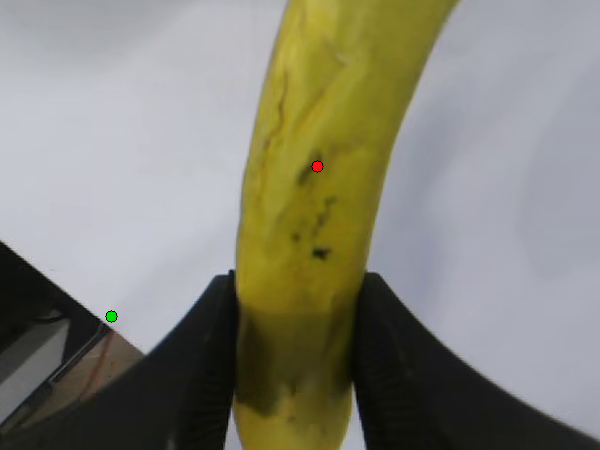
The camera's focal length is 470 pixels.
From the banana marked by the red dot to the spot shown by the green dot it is 11 in.
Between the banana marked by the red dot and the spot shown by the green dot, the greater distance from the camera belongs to the spot shown by the green dot.
